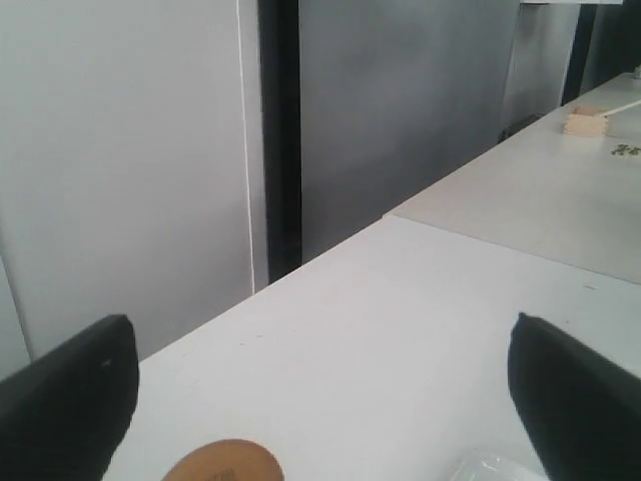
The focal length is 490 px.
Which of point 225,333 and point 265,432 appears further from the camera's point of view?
point 225,333

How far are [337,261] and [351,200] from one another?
668mm

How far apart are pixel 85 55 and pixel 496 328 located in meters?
0.728

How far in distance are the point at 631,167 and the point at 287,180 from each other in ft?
2.600

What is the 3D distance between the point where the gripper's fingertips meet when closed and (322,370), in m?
0.433

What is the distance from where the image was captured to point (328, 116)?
122.0cm

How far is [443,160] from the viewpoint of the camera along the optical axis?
1810 millimetres

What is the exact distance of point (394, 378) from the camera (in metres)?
0.520

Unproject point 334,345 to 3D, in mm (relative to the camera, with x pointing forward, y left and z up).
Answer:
(569, -18, -146)

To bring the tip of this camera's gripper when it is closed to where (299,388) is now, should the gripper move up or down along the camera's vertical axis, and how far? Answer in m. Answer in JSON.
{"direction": "down", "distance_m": 0.143}

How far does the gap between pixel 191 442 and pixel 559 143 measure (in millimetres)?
1223

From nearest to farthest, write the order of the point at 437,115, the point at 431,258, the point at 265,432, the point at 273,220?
1. the point at 265,432
2. the point at 431,258
3. the point at 273,220
4. the point at 437,115

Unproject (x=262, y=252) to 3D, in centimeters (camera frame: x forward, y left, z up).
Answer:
(125.5, 14.2, -8.6)

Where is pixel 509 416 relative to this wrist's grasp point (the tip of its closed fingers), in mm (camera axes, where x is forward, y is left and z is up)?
(354, -180, -157)

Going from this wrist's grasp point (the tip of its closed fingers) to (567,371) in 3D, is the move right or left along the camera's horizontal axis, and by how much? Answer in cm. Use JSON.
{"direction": "right", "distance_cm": 4.6}

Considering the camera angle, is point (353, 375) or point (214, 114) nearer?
point (353, 375)

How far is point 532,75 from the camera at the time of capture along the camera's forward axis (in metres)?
2.365

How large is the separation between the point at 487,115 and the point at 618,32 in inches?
54.77

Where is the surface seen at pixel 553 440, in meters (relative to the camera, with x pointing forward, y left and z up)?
(0.101, -0.048, -0.045)

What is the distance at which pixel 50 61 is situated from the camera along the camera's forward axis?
75.2 cm

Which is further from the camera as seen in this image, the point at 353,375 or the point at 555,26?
the point at 555,26

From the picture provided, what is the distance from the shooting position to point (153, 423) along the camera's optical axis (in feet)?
1.578

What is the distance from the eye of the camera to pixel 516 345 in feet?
0.386

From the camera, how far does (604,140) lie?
1.359 m

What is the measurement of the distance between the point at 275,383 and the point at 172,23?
26.53 inches

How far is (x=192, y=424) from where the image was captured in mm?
479

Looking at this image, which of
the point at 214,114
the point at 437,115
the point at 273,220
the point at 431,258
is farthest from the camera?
the point at 437,115
